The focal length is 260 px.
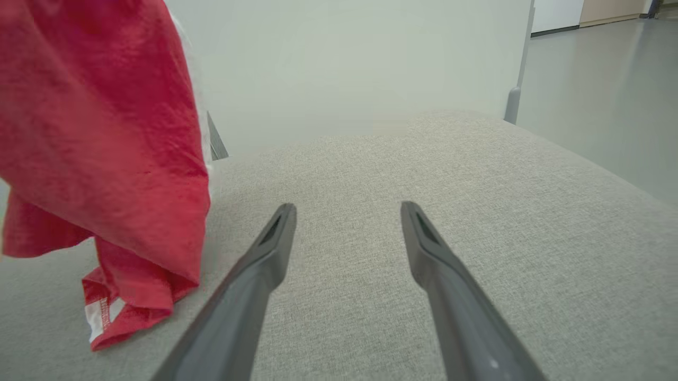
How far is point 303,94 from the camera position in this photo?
2.419ft

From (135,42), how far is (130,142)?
63 mm

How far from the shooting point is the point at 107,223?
0.523 feet

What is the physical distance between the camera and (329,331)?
0.182m

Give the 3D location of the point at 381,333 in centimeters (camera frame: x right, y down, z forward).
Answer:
(2.8, 9.7, 17.5)

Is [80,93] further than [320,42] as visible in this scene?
No

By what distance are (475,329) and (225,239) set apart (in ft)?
0.831

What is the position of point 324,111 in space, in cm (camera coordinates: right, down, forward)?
(-4.3, -23.2, 77.3)

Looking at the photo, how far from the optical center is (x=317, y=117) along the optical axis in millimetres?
780

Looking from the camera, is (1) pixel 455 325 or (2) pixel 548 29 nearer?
(1) pixel 455 325

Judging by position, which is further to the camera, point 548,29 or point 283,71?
point 548,29

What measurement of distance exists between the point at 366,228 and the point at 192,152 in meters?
0.163

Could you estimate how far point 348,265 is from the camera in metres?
0.221

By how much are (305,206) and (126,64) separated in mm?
189

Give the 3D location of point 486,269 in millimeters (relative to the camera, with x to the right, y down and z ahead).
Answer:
(113, 61, 201)

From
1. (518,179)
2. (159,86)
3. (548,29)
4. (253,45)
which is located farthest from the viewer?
(548,29)

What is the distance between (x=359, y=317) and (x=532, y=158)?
28.1cm

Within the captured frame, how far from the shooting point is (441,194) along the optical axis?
0.275 meters

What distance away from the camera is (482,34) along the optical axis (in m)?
0.748

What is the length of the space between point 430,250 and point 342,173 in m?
0.256

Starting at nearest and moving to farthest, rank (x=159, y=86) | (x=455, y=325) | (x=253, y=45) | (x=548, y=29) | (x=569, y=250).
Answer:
(x=455, y=325), (x=159, y=86), (x=569, y=250), (x=253, y=45), (x=548, y=29)

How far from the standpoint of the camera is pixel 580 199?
0.246 meters

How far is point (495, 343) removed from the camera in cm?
5.7
